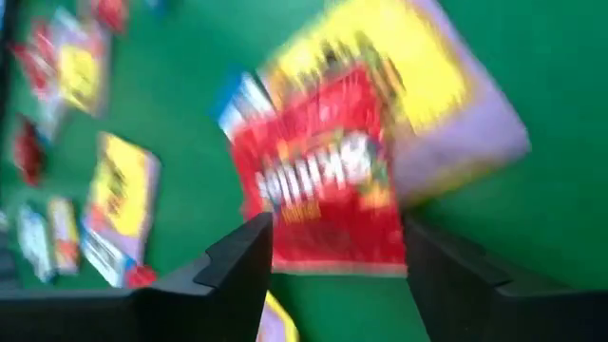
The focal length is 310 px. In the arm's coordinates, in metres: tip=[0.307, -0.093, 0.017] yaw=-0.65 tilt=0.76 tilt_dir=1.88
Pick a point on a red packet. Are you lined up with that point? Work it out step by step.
Red packet: pixel (319, 185)
Where the gripper would land, going straight down: (349, 223)
Error right in the picture ≈ -0.012 m
Error up in the picture ≈ 0.014 m
Picture right, in the arm's axes = (cos(yaw), sin(yaw)) = (cos(-0.65), sin(-0.65)) = (0.796, -0.605)
Picture up, in the arm's axes = (-sin(yaw), cos(yaw)) = (0.605, 0.796)
Move = error right × picture right + error up × picture up = -0.012 × (0.796, -0.605) + 0.014 × (0.605, 0.796) = (-0.001, 0.018) m
Goal = tip + move = (0.307, -0.093) + (-0.001, 0.018) = (0.306, -0.075) m
Distance to move = √((-0.001)² + 0.018²) = 0.018 m
Lined up (within 0.02 m)? 0.018 < 0.02, so yes
